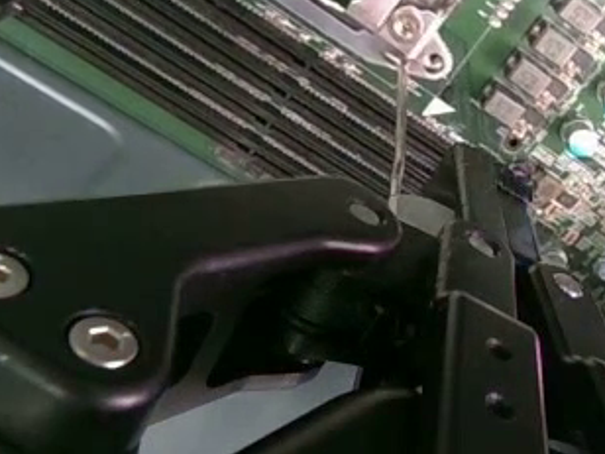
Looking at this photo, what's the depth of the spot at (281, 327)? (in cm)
10.7 cm
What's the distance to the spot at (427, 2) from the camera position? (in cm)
19.5 cm
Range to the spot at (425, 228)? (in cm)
12.3 cm
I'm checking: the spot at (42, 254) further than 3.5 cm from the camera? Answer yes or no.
yes
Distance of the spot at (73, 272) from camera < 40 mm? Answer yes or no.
no
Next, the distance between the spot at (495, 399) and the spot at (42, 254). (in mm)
48 mm
